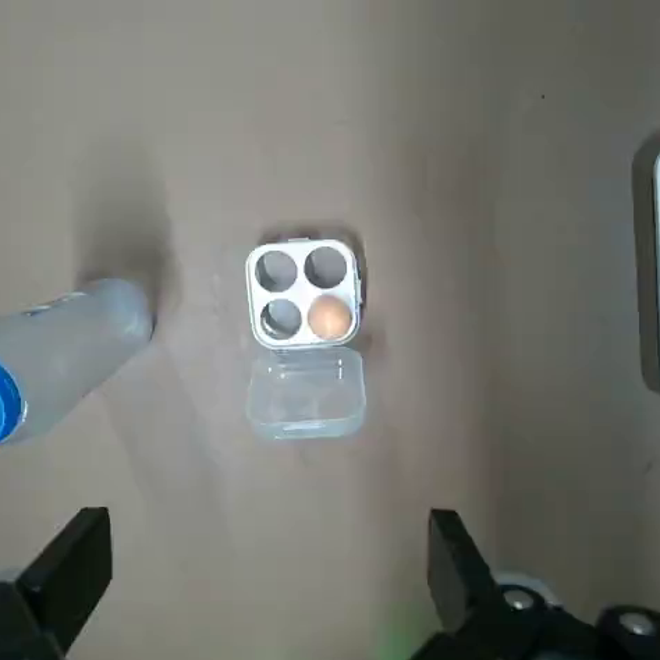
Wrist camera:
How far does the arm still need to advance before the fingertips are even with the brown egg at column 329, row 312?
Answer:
359 mm
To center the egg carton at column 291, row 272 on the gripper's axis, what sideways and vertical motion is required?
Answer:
left by 8 mm, then up by 71 mm
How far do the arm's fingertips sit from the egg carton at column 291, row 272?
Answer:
387 mm
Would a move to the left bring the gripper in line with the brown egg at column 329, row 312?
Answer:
nope
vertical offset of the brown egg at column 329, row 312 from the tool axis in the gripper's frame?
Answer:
up by 33 mm
